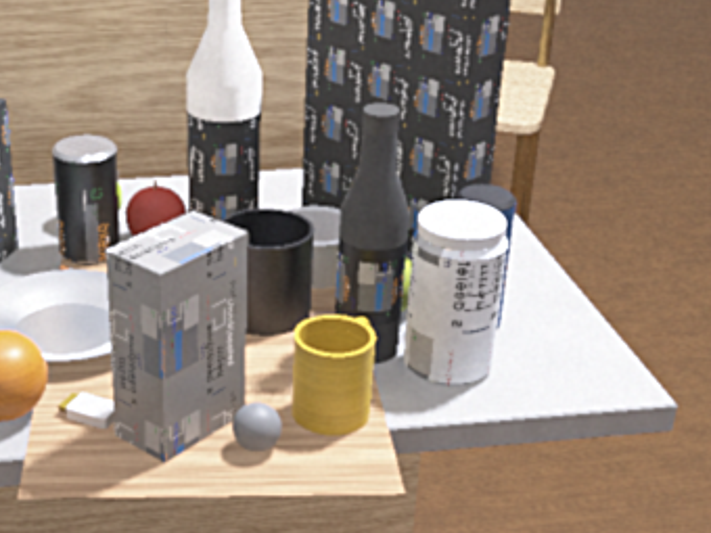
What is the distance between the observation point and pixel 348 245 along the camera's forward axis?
3.594 ft

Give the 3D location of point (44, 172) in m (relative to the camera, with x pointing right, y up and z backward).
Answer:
(-0.395, 0.121, -1.569)

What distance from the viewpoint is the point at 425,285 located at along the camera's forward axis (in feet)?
3.538

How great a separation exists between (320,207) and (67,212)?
0.867 feet

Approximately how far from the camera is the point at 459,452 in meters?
2.449

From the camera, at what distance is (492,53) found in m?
1.175

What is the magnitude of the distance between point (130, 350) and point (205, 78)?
374 mm

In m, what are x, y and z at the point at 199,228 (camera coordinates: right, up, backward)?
(-0.122, 0.030, -0.979)

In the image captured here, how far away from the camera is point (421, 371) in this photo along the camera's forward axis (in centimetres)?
111.4

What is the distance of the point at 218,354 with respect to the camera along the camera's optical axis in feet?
3.273

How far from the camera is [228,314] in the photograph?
3.256 feet

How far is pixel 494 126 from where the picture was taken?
1.219m

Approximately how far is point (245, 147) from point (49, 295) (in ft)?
0.821

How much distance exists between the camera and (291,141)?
1.634m

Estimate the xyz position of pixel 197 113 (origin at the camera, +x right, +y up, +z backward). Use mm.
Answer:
(-158, 154, -1256)
